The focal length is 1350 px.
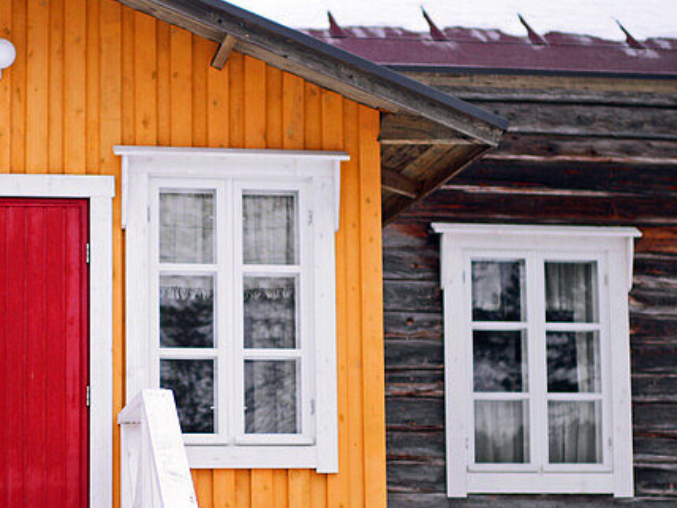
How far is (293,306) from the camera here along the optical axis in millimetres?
7451

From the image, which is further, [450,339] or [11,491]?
[450,339]

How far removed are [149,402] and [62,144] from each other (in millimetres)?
1706

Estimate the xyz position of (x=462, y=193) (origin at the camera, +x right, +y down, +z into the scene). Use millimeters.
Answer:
(895, -432, 10139)

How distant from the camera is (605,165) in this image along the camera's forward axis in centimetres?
1043

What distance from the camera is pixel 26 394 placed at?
276 inches

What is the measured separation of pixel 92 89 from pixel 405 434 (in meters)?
3.73

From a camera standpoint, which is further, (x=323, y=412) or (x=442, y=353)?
(x=442, y=353)

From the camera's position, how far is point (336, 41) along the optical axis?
9.88 meters

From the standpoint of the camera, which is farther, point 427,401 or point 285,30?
point 427,401

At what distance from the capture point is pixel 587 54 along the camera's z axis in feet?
33.0

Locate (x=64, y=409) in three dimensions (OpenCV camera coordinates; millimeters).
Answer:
(-1457, 822, 7038)

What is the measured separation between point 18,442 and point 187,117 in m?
2.01

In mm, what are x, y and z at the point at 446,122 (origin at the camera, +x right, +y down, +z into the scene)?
(560, -687, 7325)

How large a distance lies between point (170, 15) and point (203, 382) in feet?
6.50

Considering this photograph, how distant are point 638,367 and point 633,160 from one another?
1.55 metres

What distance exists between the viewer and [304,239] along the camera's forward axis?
7.44 m

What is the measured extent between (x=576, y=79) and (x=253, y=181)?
11.3 ft

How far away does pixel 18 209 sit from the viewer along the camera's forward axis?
282 inches

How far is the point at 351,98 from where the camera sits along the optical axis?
24.6ft

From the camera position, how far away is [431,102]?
7242 millimetres
